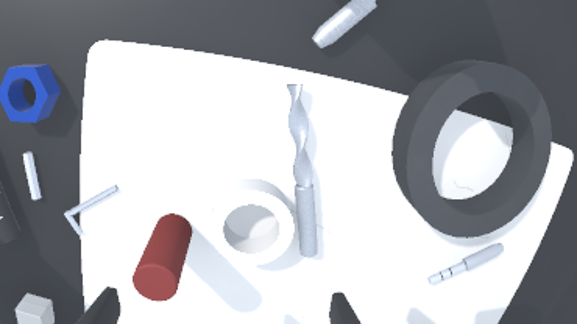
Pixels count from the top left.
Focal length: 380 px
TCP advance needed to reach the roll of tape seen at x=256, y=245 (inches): 3.5
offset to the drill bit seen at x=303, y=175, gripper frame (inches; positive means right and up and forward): [1.6, 0.7, 3.6]
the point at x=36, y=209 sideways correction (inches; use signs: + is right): -5.4
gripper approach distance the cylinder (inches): 1.8
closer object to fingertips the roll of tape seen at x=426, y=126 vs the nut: roll of tape
